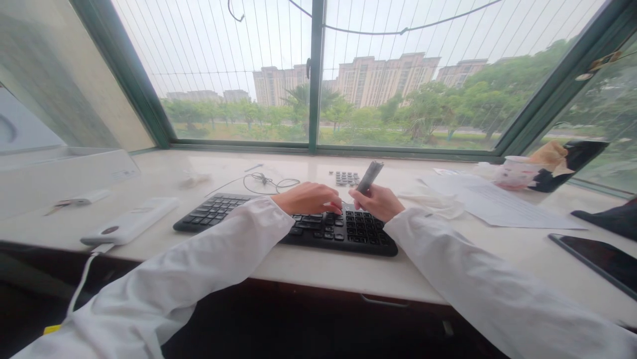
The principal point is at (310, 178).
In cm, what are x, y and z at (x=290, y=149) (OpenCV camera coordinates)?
(-11.2, -22.2, 88.2)

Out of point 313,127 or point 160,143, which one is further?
point 160,143

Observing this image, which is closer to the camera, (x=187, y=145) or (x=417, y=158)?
(x=417, y=158)

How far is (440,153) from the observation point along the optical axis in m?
0.80

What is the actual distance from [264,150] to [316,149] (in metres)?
0.32

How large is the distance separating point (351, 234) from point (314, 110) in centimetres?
70.3

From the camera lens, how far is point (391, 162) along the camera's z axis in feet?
2.60

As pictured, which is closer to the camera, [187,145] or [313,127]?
[313,127]

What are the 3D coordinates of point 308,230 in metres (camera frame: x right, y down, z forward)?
(-0.004, 0.130, 0.296)

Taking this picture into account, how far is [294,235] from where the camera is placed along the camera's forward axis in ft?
0.94

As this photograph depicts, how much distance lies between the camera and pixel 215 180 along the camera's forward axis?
52.9cm

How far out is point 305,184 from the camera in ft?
1.01

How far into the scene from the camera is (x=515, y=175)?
1.598 ft

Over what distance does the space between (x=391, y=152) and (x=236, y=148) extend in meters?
0.91

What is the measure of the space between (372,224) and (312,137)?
65.1cm

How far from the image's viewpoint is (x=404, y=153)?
831mm

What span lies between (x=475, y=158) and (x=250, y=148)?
3.976 feet

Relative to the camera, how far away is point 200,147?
98.9cm

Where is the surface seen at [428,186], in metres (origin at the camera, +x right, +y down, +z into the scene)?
(0.381, 0.032, 0.495)

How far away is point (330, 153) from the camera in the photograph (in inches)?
33.84

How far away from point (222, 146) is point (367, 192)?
0.97 meters
